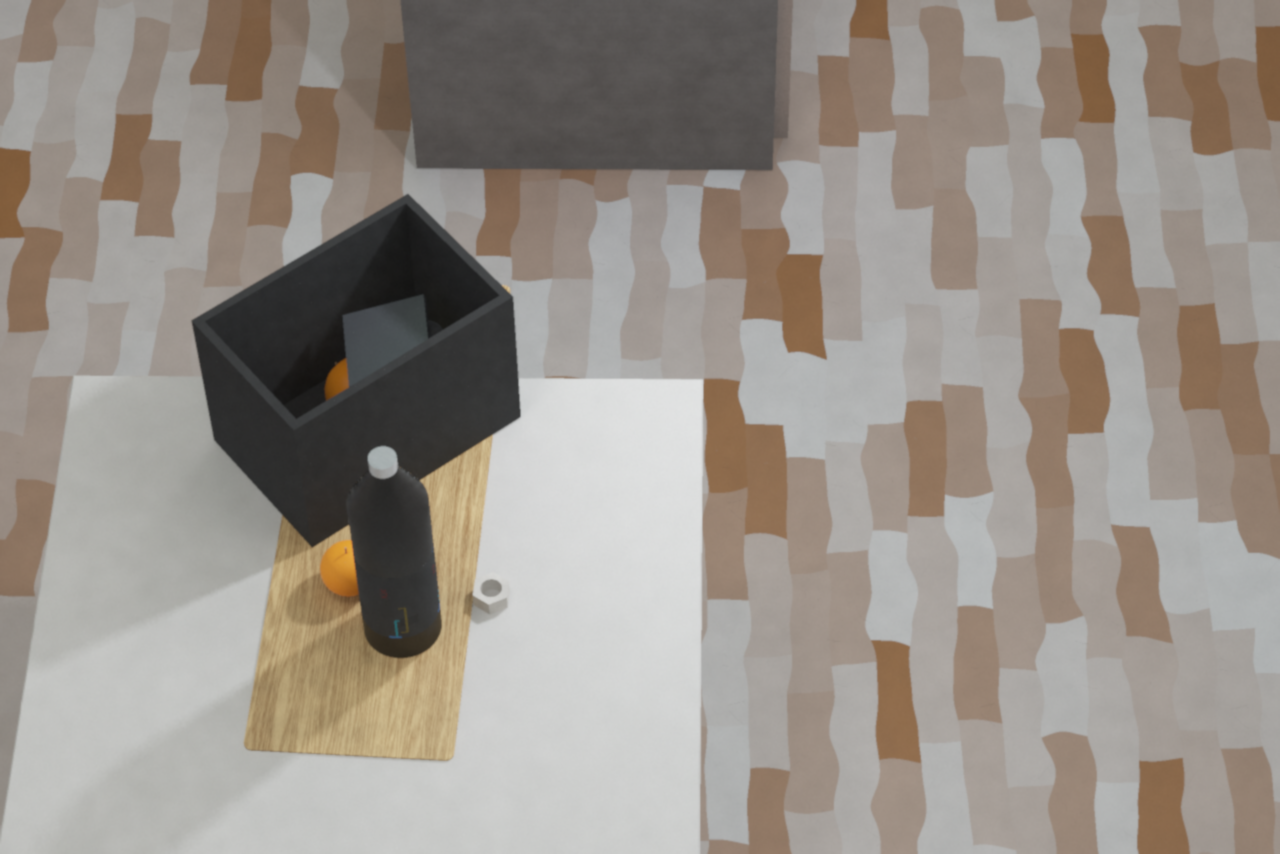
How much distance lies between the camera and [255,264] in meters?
4.911

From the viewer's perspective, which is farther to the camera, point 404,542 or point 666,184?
point 666,184

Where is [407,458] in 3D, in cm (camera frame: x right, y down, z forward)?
(-26.6, 3.6, 370.2)

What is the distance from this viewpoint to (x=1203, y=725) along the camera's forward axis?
14.398 ft

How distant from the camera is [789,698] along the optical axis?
4423 mm

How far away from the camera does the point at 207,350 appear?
362.4 cm

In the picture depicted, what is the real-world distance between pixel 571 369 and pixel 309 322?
1.073 m

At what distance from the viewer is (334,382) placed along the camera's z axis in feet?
12.190

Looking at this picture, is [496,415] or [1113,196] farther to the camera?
[1113,196]

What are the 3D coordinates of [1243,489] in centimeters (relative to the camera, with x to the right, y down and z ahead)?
(86.3, 8.9, 463.1)

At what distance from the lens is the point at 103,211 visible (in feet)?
16.338

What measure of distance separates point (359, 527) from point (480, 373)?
0.335 metres

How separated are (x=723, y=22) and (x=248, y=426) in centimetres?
138.0

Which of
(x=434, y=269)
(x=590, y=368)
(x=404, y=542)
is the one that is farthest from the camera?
(x=590, y=368)

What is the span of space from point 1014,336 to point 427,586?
1.541 metres

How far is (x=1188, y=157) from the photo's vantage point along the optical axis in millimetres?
5023

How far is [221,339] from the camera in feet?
11.801
